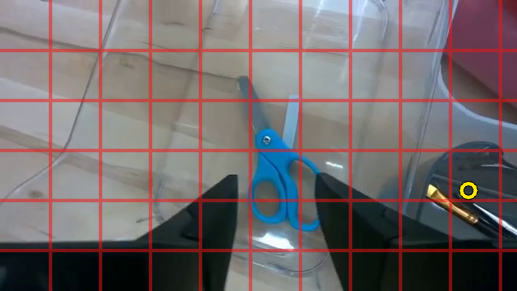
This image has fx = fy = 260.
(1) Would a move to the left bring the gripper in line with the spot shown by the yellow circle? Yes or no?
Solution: No
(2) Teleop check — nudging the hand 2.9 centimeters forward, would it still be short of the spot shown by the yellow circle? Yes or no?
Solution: Yes
